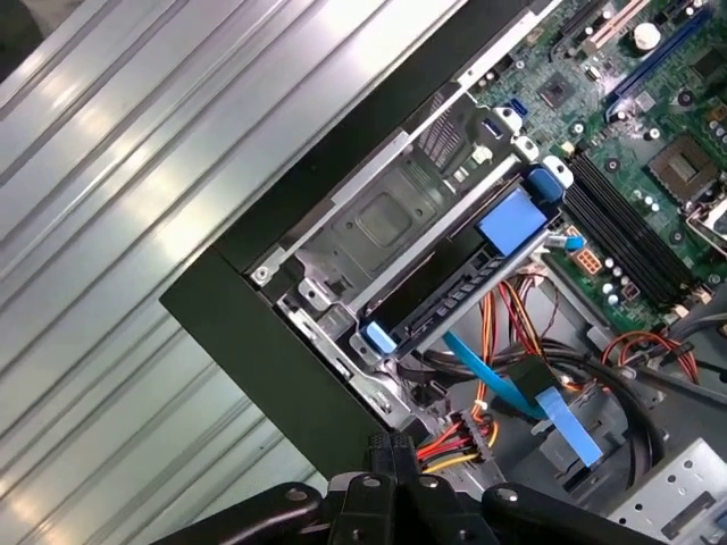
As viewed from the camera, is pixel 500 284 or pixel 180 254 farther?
pixel 180 254

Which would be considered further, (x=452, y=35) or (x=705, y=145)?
(x=705, y=145)

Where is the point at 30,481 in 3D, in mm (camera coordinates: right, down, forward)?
(-296, 181, 394)

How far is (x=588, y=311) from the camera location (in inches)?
14.31

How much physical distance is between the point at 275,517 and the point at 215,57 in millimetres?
379

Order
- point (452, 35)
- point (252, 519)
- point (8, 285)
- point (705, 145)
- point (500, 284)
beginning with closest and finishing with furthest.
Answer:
1. point (252, 519)
2. point (452, 35)
3. point (500, 284)
4. point (705, 145)
5. point (8, 285)

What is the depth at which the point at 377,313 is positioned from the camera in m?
0.220

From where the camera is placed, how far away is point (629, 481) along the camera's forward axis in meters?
0.244

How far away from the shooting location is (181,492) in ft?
1.279

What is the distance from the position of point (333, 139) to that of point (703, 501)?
9.47 inches

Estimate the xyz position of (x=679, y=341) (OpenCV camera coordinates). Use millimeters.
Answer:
(243, 48, 341)

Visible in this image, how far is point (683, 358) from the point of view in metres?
0.316

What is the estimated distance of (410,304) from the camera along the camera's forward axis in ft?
0.720

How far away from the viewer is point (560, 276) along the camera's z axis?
0.361 meters

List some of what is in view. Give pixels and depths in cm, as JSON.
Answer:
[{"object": "disk", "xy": [442, 298], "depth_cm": 21.9}]

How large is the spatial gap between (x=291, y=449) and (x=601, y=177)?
1.101 ft

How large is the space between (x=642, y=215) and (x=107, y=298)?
45.0cm

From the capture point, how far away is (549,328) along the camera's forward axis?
0.368 m
